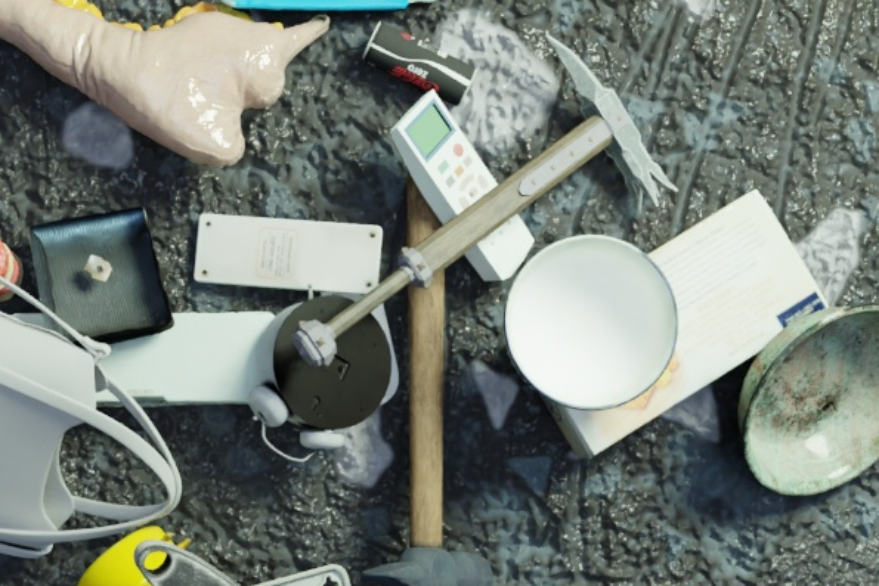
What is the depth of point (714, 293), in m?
0.967
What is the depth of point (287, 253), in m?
0.990
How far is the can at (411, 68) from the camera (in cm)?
100.1
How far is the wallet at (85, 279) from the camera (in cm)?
96.6
